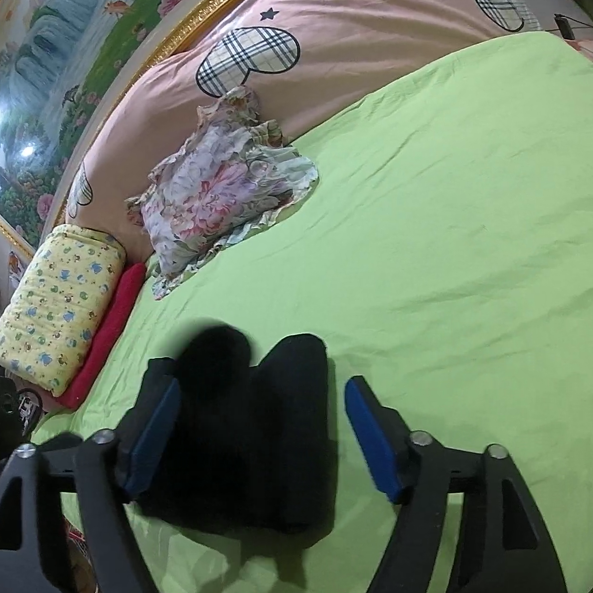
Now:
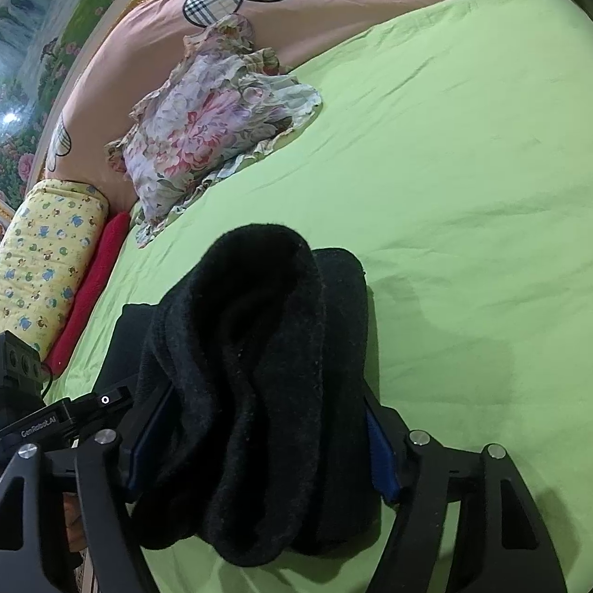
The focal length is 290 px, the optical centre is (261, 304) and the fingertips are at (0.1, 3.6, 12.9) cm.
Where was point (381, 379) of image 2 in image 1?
[339, 421]
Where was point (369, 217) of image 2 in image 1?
[342, 301]
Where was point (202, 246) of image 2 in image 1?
[213, 309]
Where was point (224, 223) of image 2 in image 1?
[232, 289]
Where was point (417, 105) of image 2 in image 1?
[396, 189]
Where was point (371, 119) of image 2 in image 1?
[357, 201]
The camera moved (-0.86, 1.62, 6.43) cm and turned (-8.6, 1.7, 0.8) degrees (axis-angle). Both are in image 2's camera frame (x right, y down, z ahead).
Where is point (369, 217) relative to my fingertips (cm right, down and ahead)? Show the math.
In image 1: (342, 301)
Lens distortion: too large to triangulate
Depth by eye ≈ 17.4 cm
Right of the camera ≈ 7.1 cm
Down from the camera ≈ -5.7 cm
From the fingertips = (right, down, depth) - fingertips = (7.1, -5.7, 17.4) - (0.1, 3.6, 12.9) = (7.0, -9.3, 4.5) cm
Between the fingers? no
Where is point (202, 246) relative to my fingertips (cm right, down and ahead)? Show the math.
In image 1: (213, 309)
Lens distortion: small
Corrected for the turn = (213, 309) rotated by (8.6, -1.7, -0.8) degrees = (203, 266)
Shift in y = 266 - 246 = 20 px
Pixels from centre = 266 - 304 = -38 px
Depth = (focal length · move down - pixels from centre · move ahead) / shift = (290 · 1.62 - (-38) · 6.43) / 20 = (469.8 - (-244.34)) / 20 = 714.14 / 20 = 35.7 cm
Right of the camera ≈ -7.4 cm
Down from the camera ≈ -7.3 cm
From the fingertips = (right, down, depth) - fingertips = (-7.4, -7.3, 35.7) - (0.1, 3.6, 12.9) = (-7.5, -10.9, 22.8) cm
Between the fingers? no
